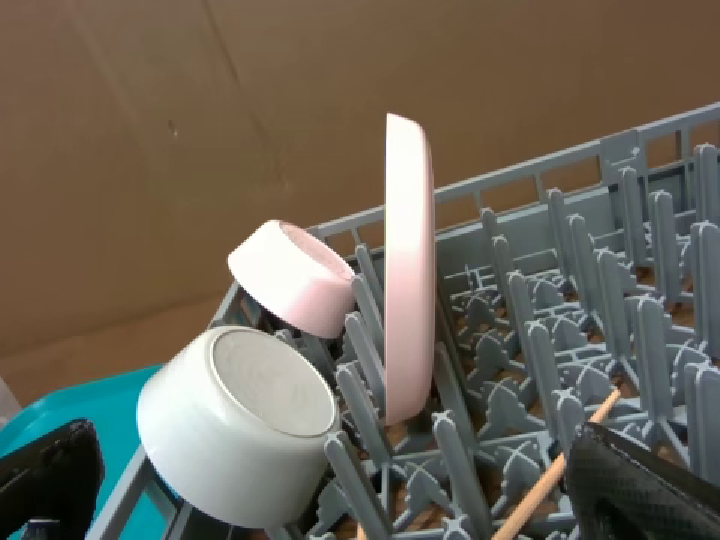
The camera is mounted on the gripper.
Prompt: Along the line the hand is pointing, how far ahead of the fingertips does the plate at column 410, row 270 lie?
A. 62 millimetres
B. 121 millimetres
Response: B. 121 millimetres

Prompt: Identify whether the plate at column 410, row 270 is left or right of the gripper in the image.
A. right
B. left
Response: A. right

